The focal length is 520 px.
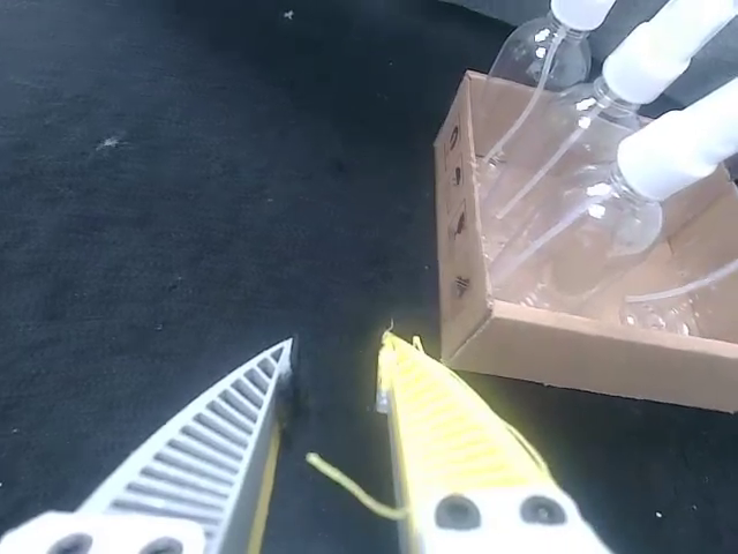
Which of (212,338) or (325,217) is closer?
(212,338)

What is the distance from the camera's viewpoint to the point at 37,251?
21.8 cm

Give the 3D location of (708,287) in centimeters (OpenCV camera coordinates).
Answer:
(19.0, 0.9, 28.3)

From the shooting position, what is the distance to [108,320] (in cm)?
20.9

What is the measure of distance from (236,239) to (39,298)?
3.27 inches

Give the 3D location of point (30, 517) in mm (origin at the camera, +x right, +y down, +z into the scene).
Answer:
(-103, 78, 165)

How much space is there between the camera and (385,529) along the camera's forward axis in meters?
0.19

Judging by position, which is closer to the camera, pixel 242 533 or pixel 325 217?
pixel 242 533

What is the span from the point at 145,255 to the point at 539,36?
0.20 metres

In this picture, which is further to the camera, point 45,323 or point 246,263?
point 246,263

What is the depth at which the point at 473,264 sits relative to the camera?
0.722ft

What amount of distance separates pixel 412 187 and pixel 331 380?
0.422 ft

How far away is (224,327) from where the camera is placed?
0.22 meters

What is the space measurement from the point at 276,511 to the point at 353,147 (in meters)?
0.20

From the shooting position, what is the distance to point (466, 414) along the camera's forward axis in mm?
103

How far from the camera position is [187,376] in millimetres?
204

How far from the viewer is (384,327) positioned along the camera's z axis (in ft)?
0.79
